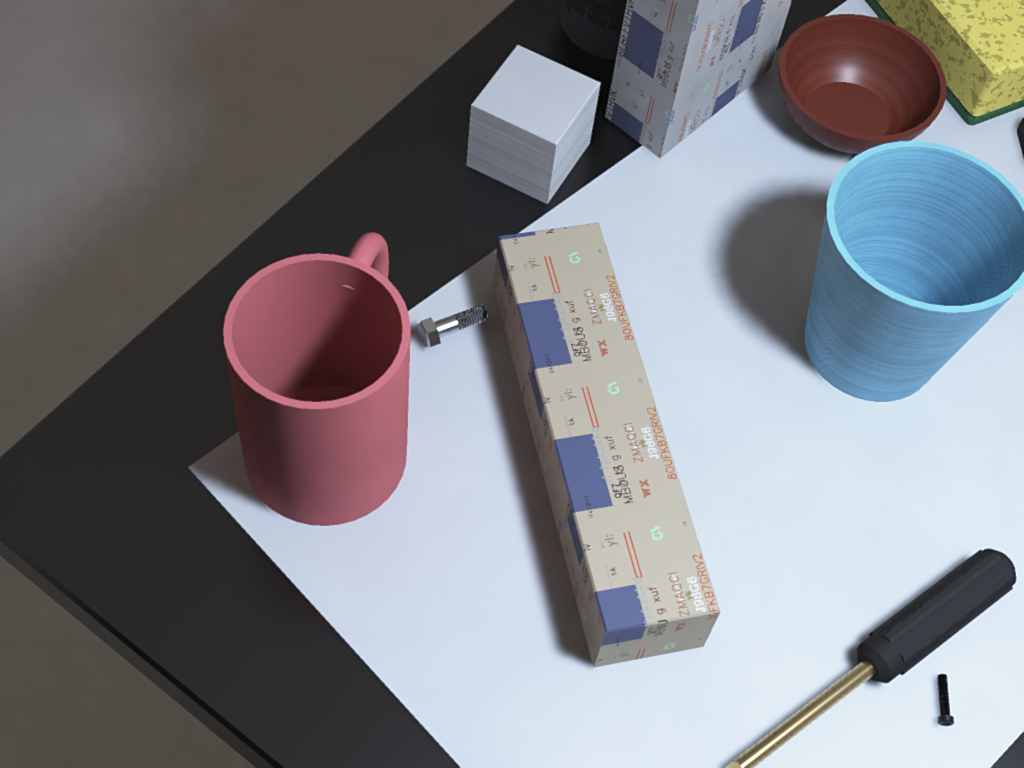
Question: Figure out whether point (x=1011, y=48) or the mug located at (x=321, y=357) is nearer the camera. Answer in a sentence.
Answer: Of the mug located at (x=321, y=357) and point (x=1011, y=48), the camera is closer to the mug located at (x=321, y=357).

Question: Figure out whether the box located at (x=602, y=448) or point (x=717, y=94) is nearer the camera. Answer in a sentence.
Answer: Of point (x=717, y=94) and the box located at (x=602, y=448), the camera is closer to the box located at (x=602, y=448).

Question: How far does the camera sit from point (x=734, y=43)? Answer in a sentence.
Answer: As far as I can tell, point (x=734, y=43) is 710 millimetres from the camera.

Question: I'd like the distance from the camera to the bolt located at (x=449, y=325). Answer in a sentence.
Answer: In this image, the depth of the bolt located at (x=449, y=325) is roughly 664 millimetres.

